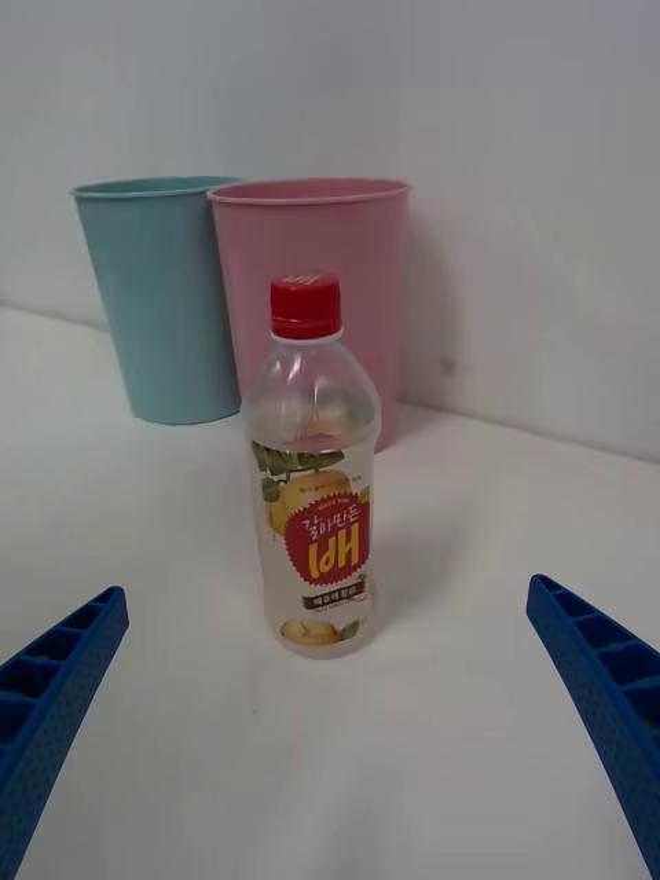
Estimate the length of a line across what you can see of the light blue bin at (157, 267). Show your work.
Physical span ≈ 26.1 cm
Edge pixels: (154, 179), (161, 422)
Apparent span = sqrt((161 - 154)^2 + (422 - 179)^2) = 243 px
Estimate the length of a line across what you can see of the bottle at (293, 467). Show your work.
Physical span ≈ 5.9 cm
Edge pixels: (250, 470), (371, 462)
Apparent span = sqrt((371 - 250)^2 + (470 - 462)^2) = 121 px
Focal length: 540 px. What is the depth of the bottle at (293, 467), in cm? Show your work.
Distance = focal length * physical span / apparent span = 540 * 5.9 / 121 = 26.3 cm
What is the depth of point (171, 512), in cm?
43.4
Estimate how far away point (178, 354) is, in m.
0.515
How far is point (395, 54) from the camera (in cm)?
44.4
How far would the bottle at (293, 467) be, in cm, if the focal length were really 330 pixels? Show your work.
Distance = focal length * physical span / apparent span = 330 * 5.9 / 121 = 16.1 cm
